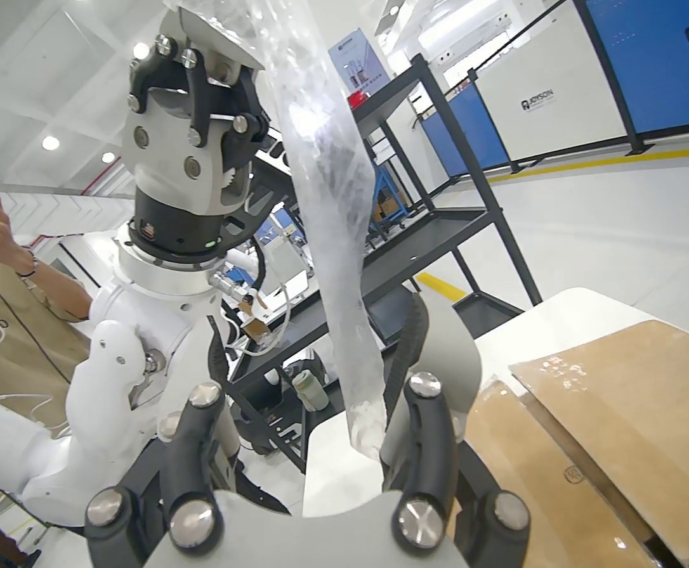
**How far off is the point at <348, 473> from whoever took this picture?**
I'd say 49.5 cm.

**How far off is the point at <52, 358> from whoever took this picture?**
I'd say 61.3 cm.

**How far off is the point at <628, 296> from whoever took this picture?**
I'd say 117.4 cm.

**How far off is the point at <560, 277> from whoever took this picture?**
I'd say 146.2 cm.

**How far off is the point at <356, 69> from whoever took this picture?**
I'd say 331.2 cm.

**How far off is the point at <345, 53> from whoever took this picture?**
I'd say 328.7 cm.

